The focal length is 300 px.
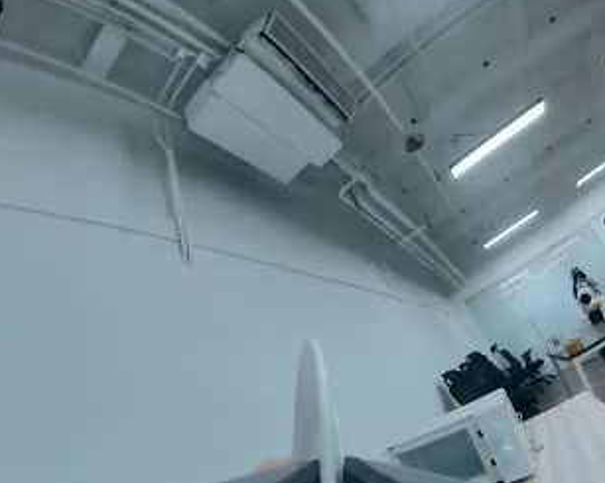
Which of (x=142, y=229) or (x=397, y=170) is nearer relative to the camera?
(x=142, y=229)

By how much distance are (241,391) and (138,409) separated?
39.3cm

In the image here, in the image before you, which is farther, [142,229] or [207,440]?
[142,229]

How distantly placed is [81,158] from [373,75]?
205.5 centimetres

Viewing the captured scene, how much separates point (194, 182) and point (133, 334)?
1136 mm

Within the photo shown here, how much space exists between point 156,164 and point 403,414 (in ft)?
7.100

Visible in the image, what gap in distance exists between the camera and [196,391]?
895 millimetres

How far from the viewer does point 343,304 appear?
82.70 inches

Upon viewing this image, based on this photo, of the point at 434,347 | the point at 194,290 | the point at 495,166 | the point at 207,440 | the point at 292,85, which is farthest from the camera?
the point at 495,166

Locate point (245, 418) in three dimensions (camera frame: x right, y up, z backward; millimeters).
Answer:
(-222, -622, -940)

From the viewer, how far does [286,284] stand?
174.3cm

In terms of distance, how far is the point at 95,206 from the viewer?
1.150m

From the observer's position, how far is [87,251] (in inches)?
38.69

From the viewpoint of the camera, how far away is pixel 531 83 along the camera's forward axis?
123.81 inches

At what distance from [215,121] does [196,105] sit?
148 millimetres

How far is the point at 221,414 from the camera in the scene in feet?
2.921

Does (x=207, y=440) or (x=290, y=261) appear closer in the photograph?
(x=207, y=440)

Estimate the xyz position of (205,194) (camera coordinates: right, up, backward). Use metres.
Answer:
(-0.581, 0.296, -1.834)

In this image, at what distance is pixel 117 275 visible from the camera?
1.008 metres

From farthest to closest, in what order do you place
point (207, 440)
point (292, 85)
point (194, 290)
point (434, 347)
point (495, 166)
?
point (495, 166) → point (434, 347) → point (292, 85) → point (194, 290) → point (207, 440)

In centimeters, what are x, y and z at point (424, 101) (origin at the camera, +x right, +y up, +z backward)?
(125.6, 156.1, -305.7)

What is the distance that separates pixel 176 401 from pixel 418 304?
11.325 ft

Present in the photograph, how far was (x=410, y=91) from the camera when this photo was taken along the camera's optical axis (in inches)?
115.09
